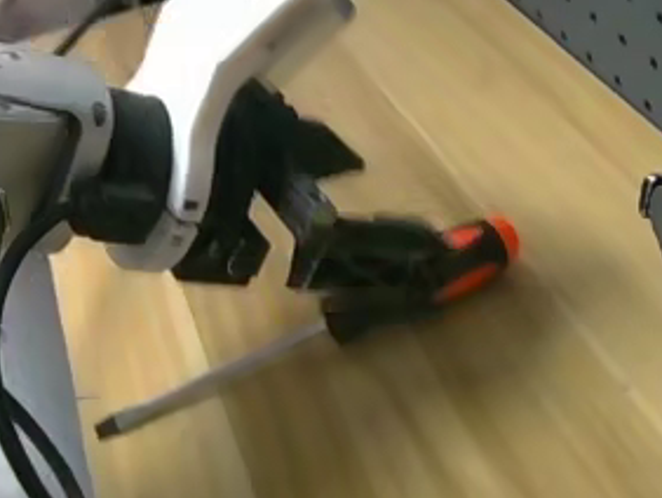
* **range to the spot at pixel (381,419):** 349 millimeters
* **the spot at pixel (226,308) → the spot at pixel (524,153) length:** 161 millimeters
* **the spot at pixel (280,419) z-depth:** 354 millimeters
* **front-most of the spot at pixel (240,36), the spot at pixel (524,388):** the spot at pixel (240,36)
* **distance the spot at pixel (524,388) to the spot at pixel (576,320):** 38 millimeters
